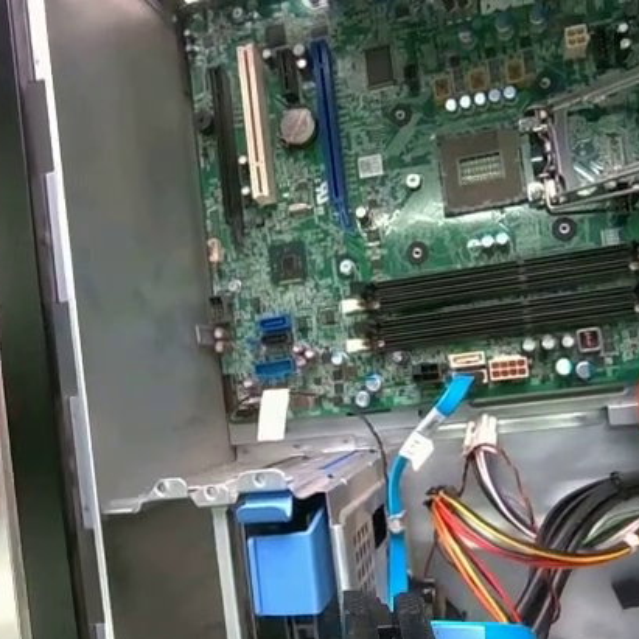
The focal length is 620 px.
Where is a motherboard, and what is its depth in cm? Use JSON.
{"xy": [397, 249], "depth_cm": 33.0}
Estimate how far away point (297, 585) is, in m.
0.197
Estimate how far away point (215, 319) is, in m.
0.347
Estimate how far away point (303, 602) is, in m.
0.197
